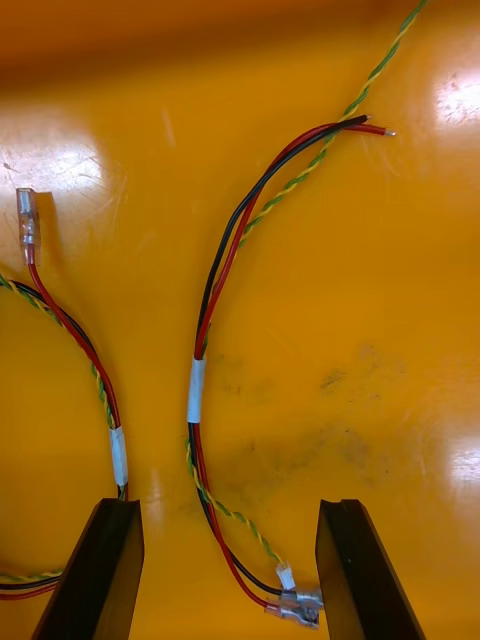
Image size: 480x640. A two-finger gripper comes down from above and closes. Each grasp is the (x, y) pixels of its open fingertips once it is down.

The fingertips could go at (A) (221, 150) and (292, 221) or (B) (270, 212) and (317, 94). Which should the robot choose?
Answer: A

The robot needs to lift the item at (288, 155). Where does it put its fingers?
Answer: [[247, 130], [306, 204]]

